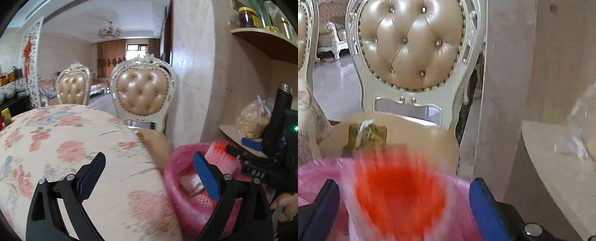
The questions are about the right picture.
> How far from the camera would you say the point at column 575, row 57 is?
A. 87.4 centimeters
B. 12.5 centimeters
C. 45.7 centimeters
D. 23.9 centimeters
D.
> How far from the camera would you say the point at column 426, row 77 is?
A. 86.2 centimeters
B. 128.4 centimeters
A.
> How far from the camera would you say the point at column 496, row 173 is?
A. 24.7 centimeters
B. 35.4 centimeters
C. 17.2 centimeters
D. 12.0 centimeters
B.
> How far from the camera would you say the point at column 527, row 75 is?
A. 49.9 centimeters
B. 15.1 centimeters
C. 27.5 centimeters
C.
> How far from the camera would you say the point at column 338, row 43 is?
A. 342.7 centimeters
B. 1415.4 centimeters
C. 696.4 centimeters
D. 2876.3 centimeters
A.
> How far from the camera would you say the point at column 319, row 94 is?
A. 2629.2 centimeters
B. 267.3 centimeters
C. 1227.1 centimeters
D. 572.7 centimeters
B.
